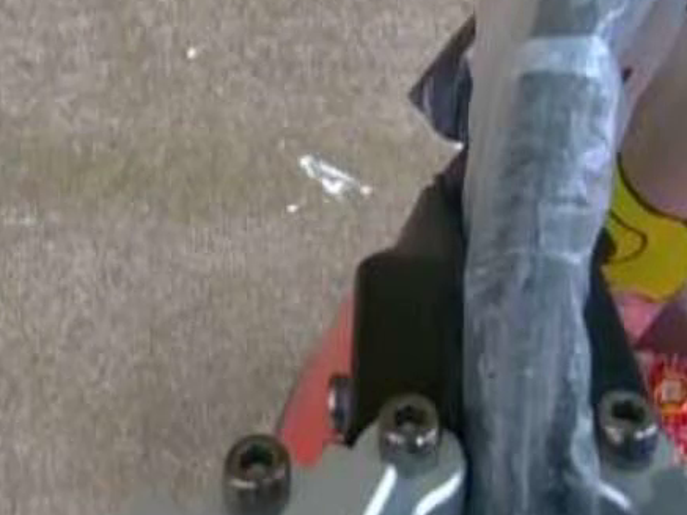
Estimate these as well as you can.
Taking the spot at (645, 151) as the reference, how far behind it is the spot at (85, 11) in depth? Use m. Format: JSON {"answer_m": 0.306}
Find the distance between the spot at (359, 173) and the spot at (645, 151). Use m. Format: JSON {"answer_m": 0.301}
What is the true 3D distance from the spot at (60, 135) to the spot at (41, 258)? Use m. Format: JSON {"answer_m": 0.058}
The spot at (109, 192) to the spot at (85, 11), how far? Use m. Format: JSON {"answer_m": 0.097}
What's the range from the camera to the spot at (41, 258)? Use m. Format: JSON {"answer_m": 0.419}
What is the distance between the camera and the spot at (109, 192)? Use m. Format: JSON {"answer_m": 0.437}
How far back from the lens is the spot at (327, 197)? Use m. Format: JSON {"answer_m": 0.457}
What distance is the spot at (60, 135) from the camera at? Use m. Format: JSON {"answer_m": 0.445}
